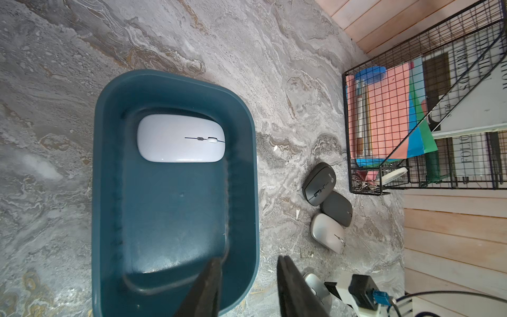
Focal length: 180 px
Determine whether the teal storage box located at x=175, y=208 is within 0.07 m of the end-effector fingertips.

no

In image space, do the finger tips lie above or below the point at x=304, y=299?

The finger tips appear above the point at x=304, y=299 in the picture.

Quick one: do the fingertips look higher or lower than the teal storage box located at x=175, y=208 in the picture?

The fingertips are lower in the picture.

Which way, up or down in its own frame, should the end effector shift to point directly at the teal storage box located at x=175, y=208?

Move the gripper down.

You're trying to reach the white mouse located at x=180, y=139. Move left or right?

That's left.

